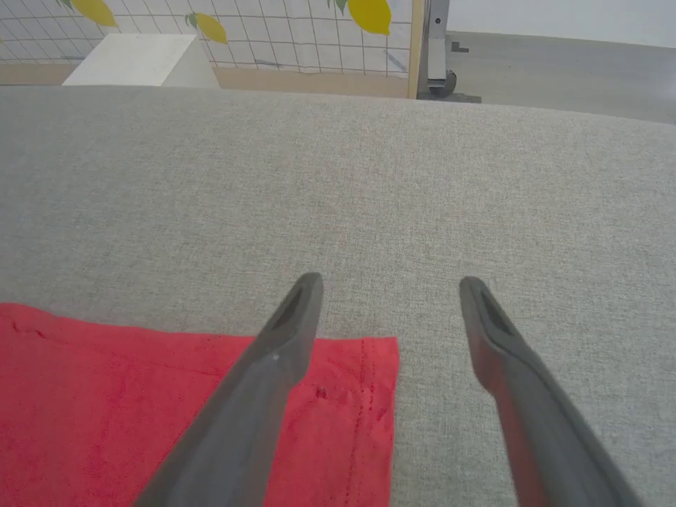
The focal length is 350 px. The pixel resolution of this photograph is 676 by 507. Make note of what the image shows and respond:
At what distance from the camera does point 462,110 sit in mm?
281

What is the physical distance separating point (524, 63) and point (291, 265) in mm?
1023

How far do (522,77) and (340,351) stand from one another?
3.237 ft

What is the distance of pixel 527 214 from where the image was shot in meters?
0.21

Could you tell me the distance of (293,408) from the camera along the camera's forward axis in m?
0.15

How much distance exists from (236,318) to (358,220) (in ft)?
0.29

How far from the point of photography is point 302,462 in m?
0.15

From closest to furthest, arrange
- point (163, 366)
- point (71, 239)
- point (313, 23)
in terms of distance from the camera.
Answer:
point (163, 366) → point (71, 239) → point (313, 23)

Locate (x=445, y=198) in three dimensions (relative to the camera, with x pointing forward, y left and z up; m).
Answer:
(0.220, -0.070, 0.036)

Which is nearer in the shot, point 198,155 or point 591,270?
point 591,270

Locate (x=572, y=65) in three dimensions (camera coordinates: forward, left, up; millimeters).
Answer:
(861, -635, 513)

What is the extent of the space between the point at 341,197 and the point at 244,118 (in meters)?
0.12

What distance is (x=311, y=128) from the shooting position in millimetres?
272

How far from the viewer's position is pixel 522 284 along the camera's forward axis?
7.20 inches

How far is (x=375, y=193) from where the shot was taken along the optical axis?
8.96 inches

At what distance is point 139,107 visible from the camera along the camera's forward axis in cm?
30.7

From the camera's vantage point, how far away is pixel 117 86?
333mm

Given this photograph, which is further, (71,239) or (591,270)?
(71,239)

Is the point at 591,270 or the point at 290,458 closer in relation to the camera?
the point at 290,458

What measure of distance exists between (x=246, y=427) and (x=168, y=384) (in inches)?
5.04

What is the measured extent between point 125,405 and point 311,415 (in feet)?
0.29

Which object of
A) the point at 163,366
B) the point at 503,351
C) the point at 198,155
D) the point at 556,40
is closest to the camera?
the point at 503,351

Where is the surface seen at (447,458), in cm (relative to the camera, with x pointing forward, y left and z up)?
(14.5, -4.7, -8.9)
